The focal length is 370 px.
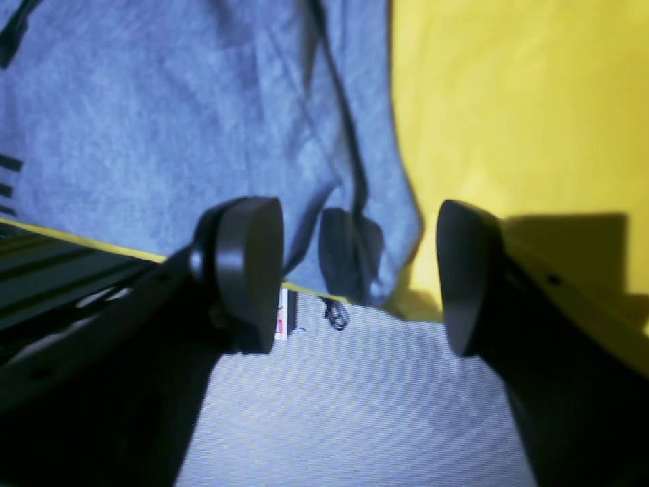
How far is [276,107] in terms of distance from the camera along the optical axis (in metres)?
0.16

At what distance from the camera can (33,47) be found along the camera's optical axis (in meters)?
0.19

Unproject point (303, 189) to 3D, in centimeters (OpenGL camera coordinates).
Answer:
(-0.9, 2.4, -16.6)

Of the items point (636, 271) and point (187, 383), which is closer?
point (187, 383)

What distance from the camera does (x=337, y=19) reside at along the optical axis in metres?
0.15

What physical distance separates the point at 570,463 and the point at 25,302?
0.42 metres

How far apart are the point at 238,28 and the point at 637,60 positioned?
0.16 meters

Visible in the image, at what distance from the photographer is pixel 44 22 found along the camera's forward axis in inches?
7.28

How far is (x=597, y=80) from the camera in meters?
0.13

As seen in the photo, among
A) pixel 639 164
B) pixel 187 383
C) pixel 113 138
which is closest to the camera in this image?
pixel 187 383

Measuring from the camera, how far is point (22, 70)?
195 mm

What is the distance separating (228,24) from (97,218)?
12.2cm

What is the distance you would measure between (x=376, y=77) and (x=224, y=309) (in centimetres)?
11.4

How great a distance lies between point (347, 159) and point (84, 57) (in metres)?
0.14

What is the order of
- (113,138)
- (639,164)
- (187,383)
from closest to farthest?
1. (187,383)
2. (639,164)
3. (113,138)

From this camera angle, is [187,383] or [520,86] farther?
[520,86]

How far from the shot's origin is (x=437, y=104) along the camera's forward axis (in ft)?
0.49

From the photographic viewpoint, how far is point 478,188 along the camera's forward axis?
0.15 metres

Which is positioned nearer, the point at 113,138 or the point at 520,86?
the point at 520,86

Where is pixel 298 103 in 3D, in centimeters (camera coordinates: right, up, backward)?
(-1.1, 5.9, -15.9)

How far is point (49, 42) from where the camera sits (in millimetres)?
187

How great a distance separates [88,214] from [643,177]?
0.26m

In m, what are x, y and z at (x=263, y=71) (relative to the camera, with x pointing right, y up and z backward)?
(-0.026, 0.074, -0.161)
